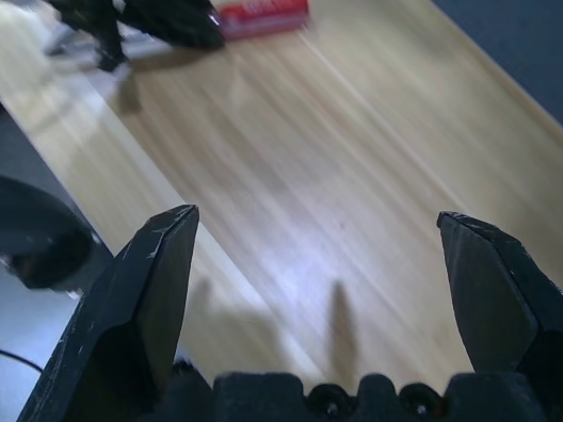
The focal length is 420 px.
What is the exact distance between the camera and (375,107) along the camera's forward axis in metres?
0.293

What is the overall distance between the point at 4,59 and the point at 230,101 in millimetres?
164

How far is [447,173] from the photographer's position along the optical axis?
280mm

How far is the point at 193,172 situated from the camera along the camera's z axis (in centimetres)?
27.9

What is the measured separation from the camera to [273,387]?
0.205 ft

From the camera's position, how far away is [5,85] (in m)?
0.292

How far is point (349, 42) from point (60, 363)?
0.292 metres

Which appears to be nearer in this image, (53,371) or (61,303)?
(53,371)

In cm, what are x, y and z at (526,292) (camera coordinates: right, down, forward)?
(5.0, 1.6, 8.5)

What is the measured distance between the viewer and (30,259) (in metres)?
0.485

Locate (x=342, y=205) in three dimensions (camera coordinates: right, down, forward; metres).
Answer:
(0.040, -0.004, 0.274)

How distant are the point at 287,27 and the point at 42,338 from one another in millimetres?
785

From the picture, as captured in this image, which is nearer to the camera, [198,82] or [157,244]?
[157,244]

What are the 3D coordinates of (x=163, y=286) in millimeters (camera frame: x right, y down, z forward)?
(-27, 17, 98)

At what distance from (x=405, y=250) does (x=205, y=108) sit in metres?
0.164

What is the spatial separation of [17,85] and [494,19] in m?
0.332

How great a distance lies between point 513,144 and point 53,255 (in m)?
0.498

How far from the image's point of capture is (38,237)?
46.2 cm

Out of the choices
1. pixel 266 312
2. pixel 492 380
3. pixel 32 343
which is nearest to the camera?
pixel 492 380

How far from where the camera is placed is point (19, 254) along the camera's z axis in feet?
1.519

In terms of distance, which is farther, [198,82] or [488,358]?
[198,82]

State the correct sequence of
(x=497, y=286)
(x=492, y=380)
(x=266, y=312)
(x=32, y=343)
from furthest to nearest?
1. (x=32, y=343)
2. (x=266, y=312)
3. (x=497, y=286)
4. (x=492, y=380)

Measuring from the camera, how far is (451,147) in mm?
285
